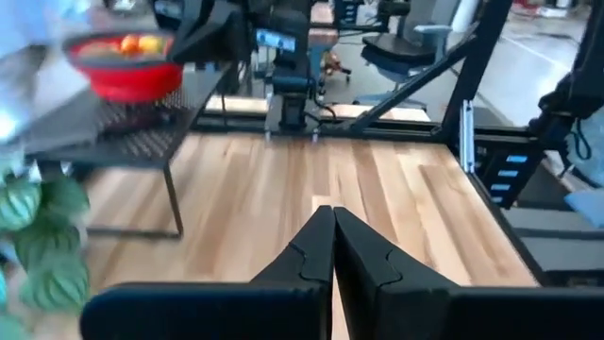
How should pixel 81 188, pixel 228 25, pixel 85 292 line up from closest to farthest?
1. pixel 228 25
2. pixel 85 292
3. pixel 81 188

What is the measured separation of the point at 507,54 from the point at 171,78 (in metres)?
5.81

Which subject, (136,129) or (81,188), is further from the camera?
(136,129)

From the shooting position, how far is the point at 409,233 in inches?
19.31

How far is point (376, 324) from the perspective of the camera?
6.1cm

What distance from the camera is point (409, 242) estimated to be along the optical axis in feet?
1.56

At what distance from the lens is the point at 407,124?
0.75m

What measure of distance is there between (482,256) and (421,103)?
2.87m

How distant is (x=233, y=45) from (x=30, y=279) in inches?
12.11

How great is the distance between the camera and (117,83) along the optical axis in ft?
1.50

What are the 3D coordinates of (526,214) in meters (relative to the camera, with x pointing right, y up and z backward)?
(1.348, -0.255, -1.839)

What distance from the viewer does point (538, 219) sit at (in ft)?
5.94

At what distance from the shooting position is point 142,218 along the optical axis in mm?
484

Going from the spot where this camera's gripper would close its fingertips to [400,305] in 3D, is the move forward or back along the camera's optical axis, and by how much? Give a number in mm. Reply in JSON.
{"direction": "back", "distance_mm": 60}

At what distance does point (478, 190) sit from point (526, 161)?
24.7cm

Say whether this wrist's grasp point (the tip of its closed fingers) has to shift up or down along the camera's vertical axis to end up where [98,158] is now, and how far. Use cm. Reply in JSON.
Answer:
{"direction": "up", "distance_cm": 3.7}

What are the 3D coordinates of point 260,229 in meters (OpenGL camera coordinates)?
(-0.068, -0.089, -0.480)

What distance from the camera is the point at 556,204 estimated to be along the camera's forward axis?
6.412 feet

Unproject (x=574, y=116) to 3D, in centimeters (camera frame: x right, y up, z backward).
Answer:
(60.4, 12.6, -67.6)

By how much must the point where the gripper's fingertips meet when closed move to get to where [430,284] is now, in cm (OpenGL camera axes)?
(1.4, -0.2, 5.2)

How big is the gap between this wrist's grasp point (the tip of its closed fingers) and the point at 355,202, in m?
0.44

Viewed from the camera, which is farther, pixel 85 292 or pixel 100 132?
pixel 100 132

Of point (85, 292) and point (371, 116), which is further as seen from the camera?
point (371, 116)

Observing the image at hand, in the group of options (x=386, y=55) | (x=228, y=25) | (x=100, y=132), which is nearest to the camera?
(x=228, y=25)

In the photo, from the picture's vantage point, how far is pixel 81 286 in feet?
1.07

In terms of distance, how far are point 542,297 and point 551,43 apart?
7.06m

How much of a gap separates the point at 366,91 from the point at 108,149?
2975mm
